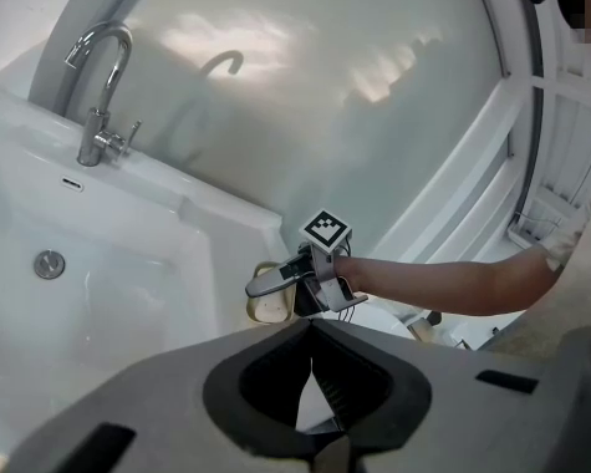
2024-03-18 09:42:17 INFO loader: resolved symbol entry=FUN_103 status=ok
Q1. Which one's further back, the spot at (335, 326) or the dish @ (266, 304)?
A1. the dish @ (266, 304)

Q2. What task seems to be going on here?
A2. Someone seems to be using a gripper to handle a small beige-rimmed dish by the edge of a white basin.

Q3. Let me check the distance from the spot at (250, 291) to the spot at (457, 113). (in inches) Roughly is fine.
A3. about 52 inches

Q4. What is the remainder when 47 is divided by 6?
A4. The remainder is 5.

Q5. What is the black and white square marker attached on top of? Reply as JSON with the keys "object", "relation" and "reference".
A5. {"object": "black and white square marker", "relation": "on", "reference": "gripper device at the end of the arm"}

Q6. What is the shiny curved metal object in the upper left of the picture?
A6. It is a chrome faucet.

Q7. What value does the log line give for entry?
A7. The value given for entry is FUN_103.

